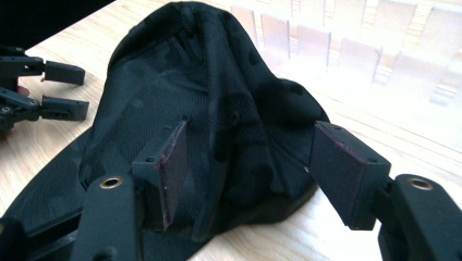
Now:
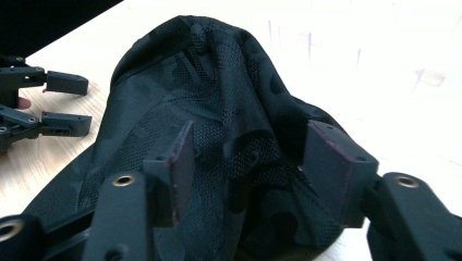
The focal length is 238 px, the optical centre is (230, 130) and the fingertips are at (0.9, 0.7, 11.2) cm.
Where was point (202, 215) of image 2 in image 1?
[191, 173]
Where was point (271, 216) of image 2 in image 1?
[251, 168]
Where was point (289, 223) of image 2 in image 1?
[266, 174]
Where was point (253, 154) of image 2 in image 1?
[234, 114]
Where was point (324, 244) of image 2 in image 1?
[297, 194]
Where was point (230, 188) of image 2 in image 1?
[214, 140]
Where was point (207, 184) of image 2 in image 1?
[196, 147]
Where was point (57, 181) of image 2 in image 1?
[57, 159]
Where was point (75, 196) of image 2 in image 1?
[76, 168]
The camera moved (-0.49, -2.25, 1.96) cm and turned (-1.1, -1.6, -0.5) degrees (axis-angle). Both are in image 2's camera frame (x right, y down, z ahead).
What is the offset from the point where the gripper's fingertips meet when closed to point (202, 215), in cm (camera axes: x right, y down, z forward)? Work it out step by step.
Same point in image 1: (191, 173)
Lens distortion: small
Corrected for the turn = (191, 173) rotated by (1.1, 1.6, 0.5) degrees = (198, 168)
Shift in y = 168 - 215 = -47 px
Pixels from centre = 168 - 130 = 38 px
Depth = (focal length * move down - pixels from centre * move ahead) / shift = (238 * (-2.25) - 38 * 1.96) / (-47) = (-535.5 - 74.48) / (-47) = -609.98 / (-47) = 13.0 cm
Right of the camera = (x - centre x) * depth / focal length = (202 - 230) * 13.0 / 238 = -1.5 cm
Down from the camera = (y - centre y) * depth / focal length = (215 - 130) * 13.0 / 238 = 4.6 cm
From the fingertips = (right, down, depth) - fingertips = (-1.5, 4.6, 13.0) - (0.9, 0.7, 11.2) = (-2.4, 3.9, 1.8) cm
If I closed now, would that point be between the fingertips? no
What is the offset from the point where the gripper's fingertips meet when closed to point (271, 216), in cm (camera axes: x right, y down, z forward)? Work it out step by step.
Same point in image 1: (251, 168)
Lens distortion: small
Corrected for the turn = (251, 168) rotated by (1.1, 1.6, 0.5) degrees = (257, 164)
Shift in y = 164 - 216 = -52 px
Pixels from centre = 164 - 130 = 34 px
Depth = (focal length * move down - pixels from centre * move ahead) / shift = (238 * (-2.25) - 34 * 1.96) / (-52) = (-535.5 - 66.64) / (-52) = -602.14 / (-52) = 11.6 cm
Right of the camera = (x - centre x) * depth / focal length = (271 - 230) * 11.6 / 238 = 2.0 cm
Down from the camera = (y - centre y) * depth / focal length = (216 - 130) * 11.6 / 238 = 4.2 cm
From the fingertips = (right, down, depth) - fingertips = (2.0, 4.2, 11.6) - (0.9, 0.7, 11.2) = (1.1, 3.5, 0.4) cm
If I closed now, would that point be between the fingertips? no
